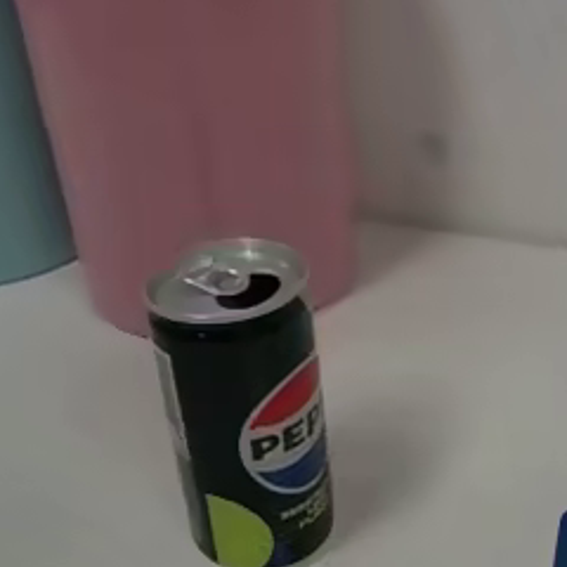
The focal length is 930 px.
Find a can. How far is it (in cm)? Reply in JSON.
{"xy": [235, 350], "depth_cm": 27.3}
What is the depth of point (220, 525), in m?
0.310
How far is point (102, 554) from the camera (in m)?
0.337
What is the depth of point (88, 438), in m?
0.401
